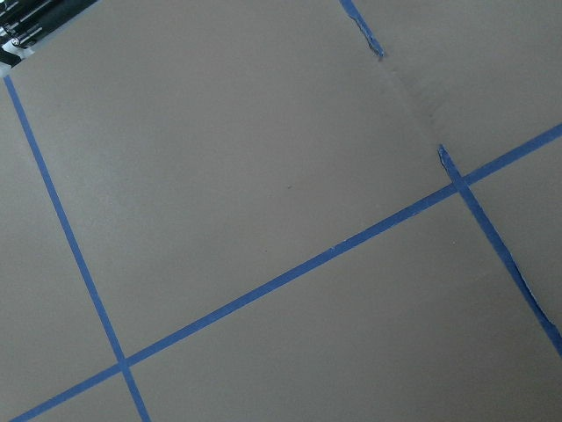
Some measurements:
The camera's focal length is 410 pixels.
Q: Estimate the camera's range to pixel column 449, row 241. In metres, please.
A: 0.381 metres
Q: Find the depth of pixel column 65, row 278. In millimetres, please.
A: 482 millimetres
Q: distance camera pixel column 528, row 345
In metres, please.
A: 0.359 metres
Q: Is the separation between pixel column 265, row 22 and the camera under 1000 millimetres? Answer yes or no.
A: Yes
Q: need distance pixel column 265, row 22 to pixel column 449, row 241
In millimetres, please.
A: 296 millimetres
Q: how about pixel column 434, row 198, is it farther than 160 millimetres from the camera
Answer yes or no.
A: Yes
